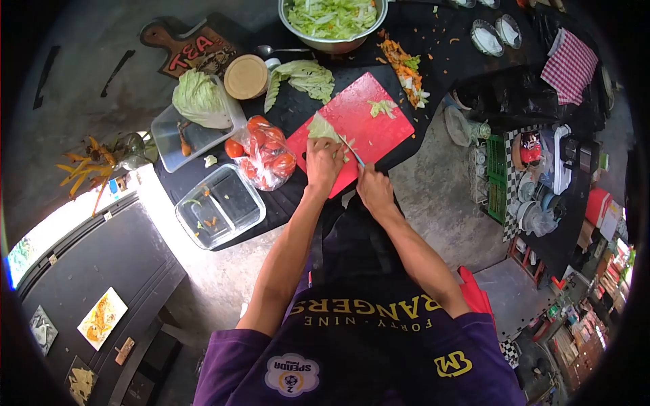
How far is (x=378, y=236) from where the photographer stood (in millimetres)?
487

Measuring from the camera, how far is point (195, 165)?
0.507m

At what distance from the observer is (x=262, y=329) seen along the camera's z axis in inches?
9.19

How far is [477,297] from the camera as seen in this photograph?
1036 mm

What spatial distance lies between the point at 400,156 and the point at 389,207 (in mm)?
144

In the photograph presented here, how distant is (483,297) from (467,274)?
10.50 inches

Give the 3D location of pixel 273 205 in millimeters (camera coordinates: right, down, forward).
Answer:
(-134, 23, 544)

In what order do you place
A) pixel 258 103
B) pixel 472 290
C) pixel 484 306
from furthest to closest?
pixel 472 290 → pixel 484 306 → pixel 258 103

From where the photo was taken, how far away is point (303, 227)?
37.3 cm

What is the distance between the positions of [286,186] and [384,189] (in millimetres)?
240

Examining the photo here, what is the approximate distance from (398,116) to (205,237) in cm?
65.0

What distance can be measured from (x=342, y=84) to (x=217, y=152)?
1.181ft

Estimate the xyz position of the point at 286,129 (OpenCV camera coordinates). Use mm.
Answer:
(-89, -161, 477)

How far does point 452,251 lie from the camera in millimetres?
1388

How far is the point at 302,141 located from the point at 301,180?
0.322 feet

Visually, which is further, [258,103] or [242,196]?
[242,196]

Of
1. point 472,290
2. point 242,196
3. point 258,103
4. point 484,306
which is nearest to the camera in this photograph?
point 258,103

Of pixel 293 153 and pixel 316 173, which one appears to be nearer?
pixel 316 173

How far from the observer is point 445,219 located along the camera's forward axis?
130.4 cm

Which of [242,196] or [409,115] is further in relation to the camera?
[242,196]

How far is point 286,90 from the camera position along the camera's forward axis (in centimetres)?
43.9

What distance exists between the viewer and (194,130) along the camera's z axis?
470 mm

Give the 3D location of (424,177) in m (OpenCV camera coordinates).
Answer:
(0.637, -0.122, 1.208)
